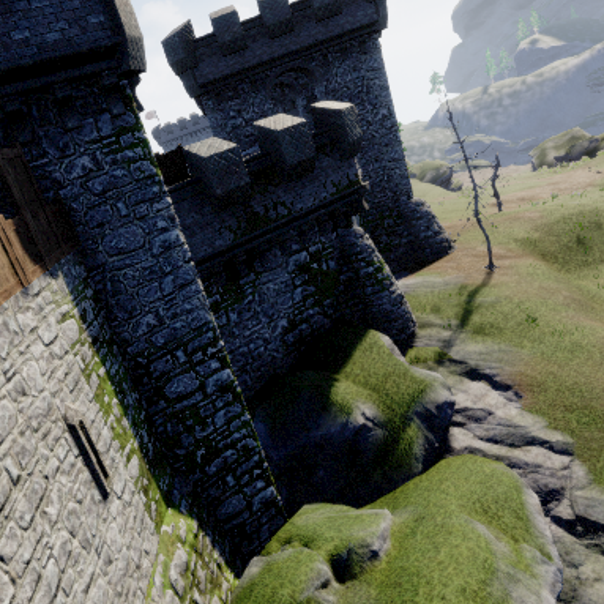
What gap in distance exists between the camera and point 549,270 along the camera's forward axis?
84.0 ft

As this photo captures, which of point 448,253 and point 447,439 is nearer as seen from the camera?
point 447,439

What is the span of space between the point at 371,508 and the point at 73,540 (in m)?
10.4

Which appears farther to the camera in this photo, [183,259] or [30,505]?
[183,259]

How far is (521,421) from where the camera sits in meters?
16.9

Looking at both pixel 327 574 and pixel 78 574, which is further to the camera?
pixel 327 574

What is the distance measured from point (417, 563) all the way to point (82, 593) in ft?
22.5

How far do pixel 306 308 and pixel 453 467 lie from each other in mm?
7916

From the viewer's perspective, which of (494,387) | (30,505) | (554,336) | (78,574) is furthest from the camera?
(554,336)

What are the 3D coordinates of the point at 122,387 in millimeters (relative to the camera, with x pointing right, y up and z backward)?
(-3777, -1772, -10102)

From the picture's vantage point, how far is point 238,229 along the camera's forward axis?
57.8ft

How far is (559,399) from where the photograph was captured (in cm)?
1715

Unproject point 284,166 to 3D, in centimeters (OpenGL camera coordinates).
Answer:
(-71, 479, -1783)

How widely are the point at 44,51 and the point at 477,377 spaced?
16546mm

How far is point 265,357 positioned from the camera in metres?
19.5

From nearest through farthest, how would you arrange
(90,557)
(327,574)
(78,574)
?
(78,574)
(90,557)
(327,574)

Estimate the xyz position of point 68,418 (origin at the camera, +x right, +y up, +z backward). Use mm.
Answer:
(-3581, -1783, -7286)

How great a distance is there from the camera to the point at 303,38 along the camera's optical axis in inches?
1035

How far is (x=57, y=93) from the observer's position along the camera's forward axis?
29.9ft

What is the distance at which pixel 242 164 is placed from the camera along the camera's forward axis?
652 inches

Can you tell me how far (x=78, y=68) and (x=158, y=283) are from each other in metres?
4.68

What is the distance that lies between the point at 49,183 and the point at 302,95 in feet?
93.5

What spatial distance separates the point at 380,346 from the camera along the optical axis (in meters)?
19.4
